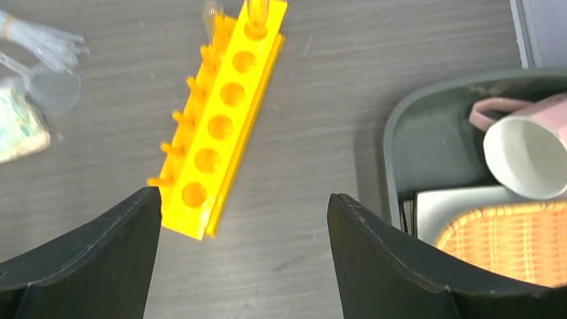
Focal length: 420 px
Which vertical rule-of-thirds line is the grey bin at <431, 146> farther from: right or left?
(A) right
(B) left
B
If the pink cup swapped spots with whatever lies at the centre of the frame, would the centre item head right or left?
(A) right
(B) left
A
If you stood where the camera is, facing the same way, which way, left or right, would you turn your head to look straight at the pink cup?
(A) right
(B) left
A
